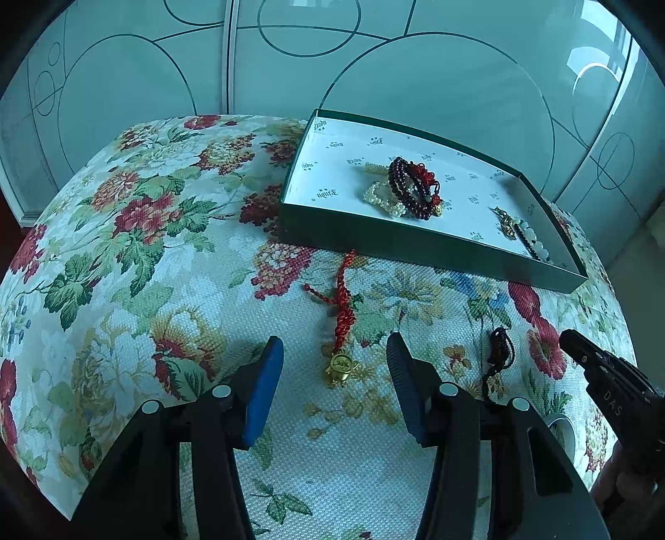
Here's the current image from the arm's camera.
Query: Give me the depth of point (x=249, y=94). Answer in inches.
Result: Depth: 12.9 inches.
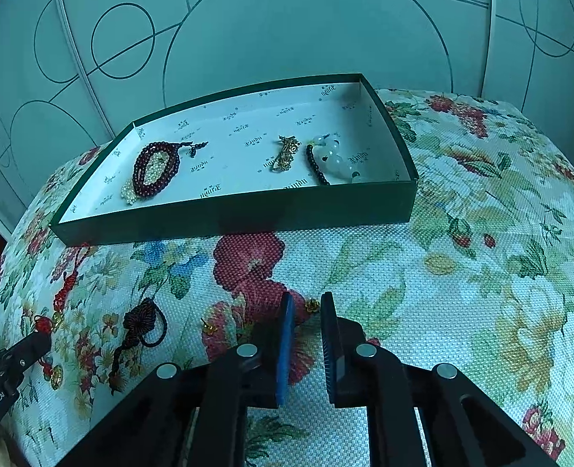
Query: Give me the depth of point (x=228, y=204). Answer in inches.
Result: Depth: 6.0 inches.
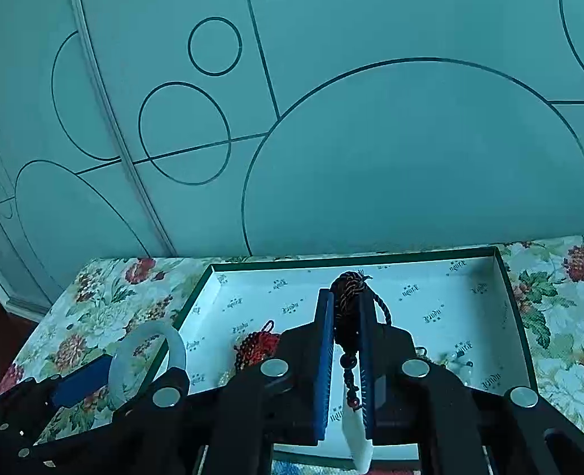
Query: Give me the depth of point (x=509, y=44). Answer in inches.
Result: Depth: 10.4 inches.
